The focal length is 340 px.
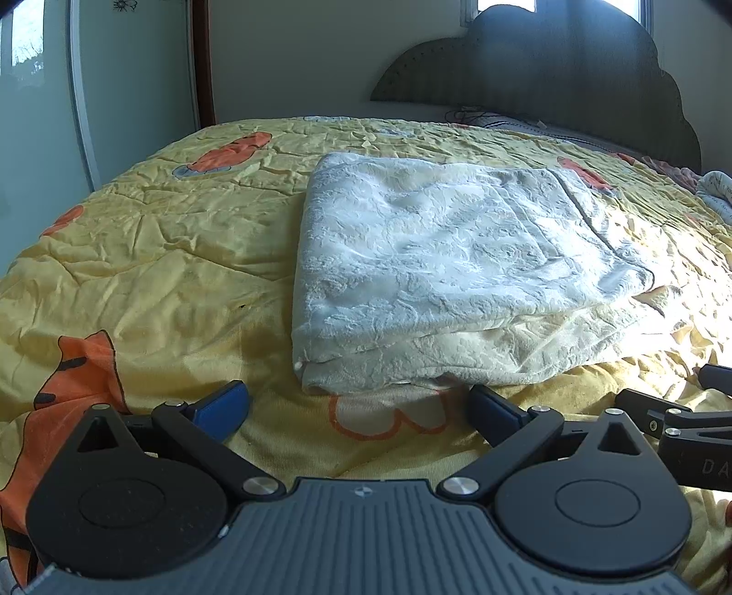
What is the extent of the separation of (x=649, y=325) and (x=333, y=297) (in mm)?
195

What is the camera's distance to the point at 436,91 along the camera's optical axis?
122.2 cm

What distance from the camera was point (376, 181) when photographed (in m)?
0.26

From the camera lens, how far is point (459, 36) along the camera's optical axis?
3.467ft

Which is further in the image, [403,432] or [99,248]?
[99,248]

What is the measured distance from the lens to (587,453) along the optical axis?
0.210ft

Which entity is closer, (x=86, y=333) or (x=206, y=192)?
(x=86, y=333)

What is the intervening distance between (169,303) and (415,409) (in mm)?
153

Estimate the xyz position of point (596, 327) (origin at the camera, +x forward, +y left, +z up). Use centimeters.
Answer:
(15.6, -12.9, -1.1)

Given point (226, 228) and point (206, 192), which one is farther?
point (206, 192)

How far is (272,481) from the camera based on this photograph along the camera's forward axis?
6.3 cm

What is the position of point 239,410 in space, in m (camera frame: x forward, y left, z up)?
(0.127, 0.049, -0.041)

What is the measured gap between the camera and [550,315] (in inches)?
6.09

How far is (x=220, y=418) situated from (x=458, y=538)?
94mm

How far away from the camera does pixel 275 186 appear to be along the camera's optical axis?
32.9 centimetres

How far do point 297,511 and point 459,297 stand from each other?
12.6 cm

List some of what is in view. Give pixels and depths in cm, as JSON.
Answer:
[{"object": "white textured pants", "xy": [439, 270], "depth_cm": 17.8}, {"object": "dark scalloped headboard", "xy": [572, 69], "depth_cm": 105.7}, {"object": "yellow bedspread", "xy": [151, 275], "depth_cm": 20.5}]

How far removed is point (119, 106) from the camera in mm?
699
